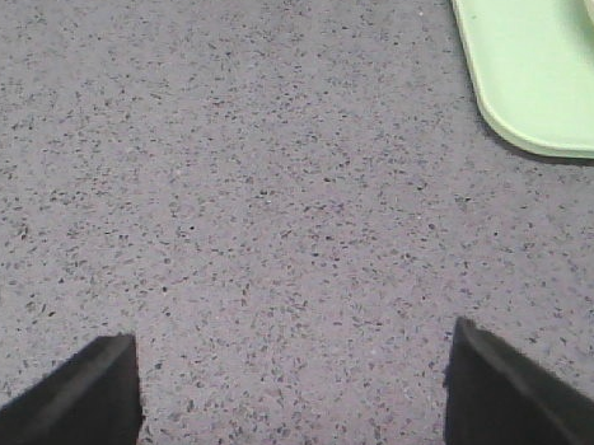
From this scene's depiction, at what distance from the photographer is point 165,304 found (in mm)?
246

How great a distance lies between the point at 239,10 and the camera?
0.364 meters

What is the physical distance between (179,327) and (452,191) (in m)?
0.142

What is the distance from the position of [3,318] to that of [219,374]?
0.280ft

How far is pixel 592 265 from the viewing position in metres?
0.278

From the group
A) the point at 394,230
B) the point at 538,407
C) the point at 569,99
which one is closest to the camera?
the point at 538,407

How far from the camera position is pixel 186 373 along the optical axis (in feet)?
0.757

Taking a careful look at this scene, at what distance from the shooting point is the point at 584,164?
0.315 metres

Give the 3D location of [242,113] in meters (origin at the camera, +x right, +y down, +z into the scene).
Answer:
(-0.028, -0.055, 0.314)

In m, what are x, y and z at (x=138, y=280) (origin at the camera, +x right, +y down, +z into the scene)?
(-0.064, 0.023, 0.252)

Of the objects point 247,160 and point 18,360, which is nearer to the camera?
point 18,360

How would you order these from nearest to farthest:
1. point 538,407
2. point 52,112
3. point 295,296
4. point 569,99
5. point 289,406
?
point 538,407 < point 289,406 < point 295,296 < point 52,112 < point 569,99

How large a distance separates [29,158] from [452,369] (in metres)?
0.234

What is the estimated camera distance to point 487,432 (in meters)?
0.098

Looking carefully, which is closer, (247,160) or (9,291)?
(9,291)

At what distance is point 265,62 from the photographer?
33.9cm

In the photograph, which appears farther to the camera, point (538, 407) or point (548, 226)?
point (548, 226)

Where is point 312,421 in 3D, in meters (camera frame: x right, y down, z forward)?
(0.005, 0.072, 0.224)

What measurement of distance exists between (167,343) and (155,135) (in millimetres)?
110

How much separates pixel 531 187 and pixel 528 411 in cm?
23.4

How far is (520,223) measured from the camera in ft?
0.945

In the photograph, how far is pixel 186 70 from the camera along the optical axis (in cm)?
32.9

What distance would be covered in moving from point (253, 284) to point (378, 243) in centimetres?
5.9
